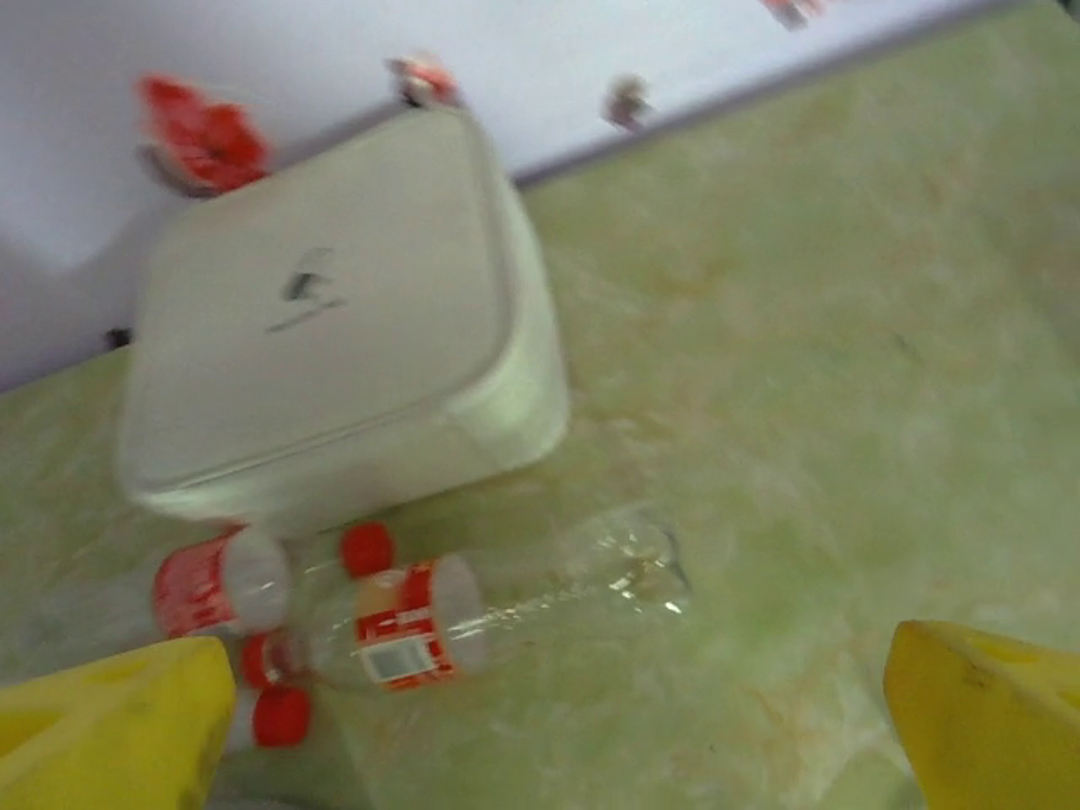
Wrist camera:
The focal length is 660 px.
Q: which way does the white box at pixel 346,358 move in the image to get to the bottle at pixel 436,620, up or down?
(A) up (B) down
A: (B)
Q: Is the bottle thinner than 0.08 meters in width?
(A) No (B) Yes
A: (B)
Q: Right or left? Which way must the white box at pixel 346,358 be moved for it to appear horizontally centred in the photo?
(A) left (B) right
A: (B)
